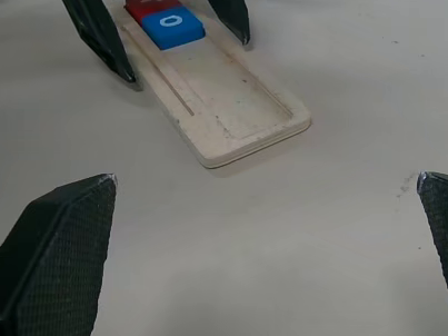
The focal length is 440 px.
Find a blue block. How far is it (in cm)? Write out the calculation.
Pixel: (170, 28)
Edges: (149, 35), (198, 19)
Span in pixels = √((198 − 149)² + (35 − 19)²) = 52 px
True span ≈ 3.1 cm
Depth = focal length × true span / span in pixels = 440 × 3.1 / 52 = 26.2 cm
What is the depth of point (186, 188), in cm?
18.3
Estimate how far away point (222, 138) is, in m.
0.201
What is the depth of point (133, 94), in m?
0.232
